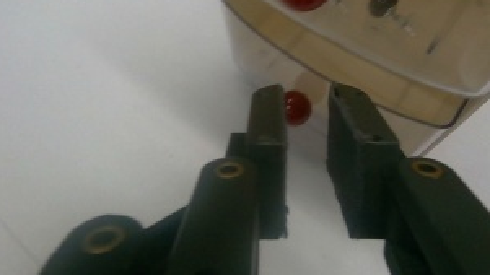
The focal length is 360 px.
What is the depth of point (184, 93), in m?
0.24
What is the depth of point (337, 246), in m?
0.19
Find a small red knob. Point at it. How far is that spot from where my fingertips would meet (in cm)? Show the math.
Where the fingertips would meet: at (302, 114), depth ~ 11.2 cm
Small red knob: at (297, 108), depth ~ 16.7 cm
Forward = object depth - fingertip depth = 16.7 - 11.2 = 5.5 cm
Right of the fingertips ~ 0.2 cm
Down from the fingertips ~ 0.0 cm
Distance = sqrt(forward**2 + right**2 + down**2) = sqrt(5.5**2 + 0.2**2 + 0.0**2) = 5.5 cm
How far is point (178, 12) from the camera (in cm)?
27.2
